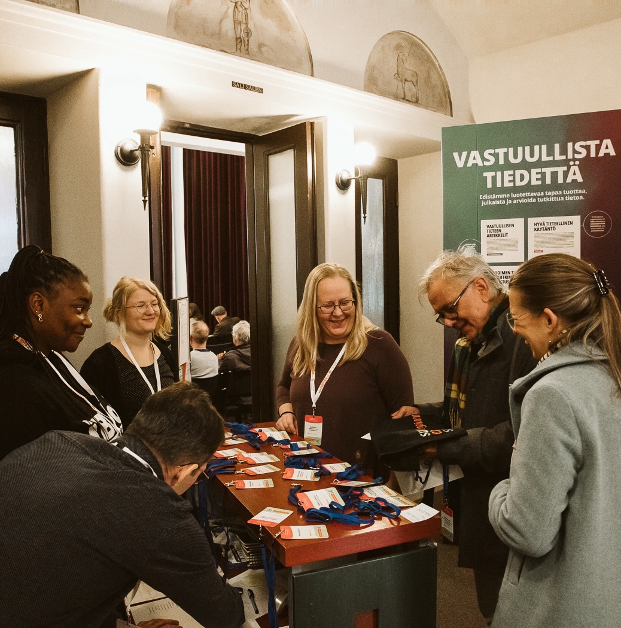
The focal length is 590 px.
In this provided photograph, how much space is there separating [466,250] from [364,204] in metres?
2.11

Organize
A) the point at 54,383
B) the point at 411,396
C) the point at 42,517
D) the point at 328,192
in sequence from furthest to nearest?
the point at 328,192, the point at 411,396, the point at 54,383, the point at 42,517

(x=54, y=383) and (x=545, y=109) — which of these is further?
(x=545, y=109)

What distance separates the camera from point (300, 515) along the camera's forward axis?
1.66 metres

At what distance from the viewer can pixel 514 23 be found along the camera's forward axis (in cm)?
458

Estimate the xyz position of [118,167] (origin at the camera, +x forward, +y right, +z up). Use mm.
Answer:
(2951, -952, 726)

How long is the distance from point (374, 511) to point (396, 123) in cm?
323

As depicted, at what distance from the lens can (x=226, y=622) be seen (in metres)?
1.39

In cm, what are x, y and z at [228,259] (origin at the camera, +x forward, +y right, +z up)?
(815, -112, 75)

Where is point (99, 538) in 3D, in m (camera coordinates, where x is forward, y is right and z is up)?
(1.19, -0.42, -0.45)

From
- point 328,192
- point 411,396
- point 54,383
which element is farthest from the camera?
point 328,192

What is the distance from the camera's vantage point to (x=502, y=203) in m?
3.20

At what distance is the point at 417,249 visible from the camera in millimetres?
5047

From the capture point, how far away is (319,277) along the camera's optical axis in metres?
2.59

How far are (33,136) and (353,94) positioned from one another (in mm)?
1980

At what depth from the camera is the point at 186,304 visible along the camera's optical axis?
111 inches

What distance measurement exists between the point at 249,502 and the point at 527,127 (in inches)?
96.4

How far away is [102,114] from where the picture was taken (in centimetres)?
287

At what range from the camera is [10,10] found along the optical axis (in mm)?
2498

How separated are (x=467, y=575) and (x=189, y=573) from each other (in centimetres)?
238

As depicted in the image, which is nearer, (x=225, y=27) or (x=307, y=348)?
(x=307, y=348)

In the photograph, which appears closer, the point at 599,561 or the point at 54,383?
the point at 599,561

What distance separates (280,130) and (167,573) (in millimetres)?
3308
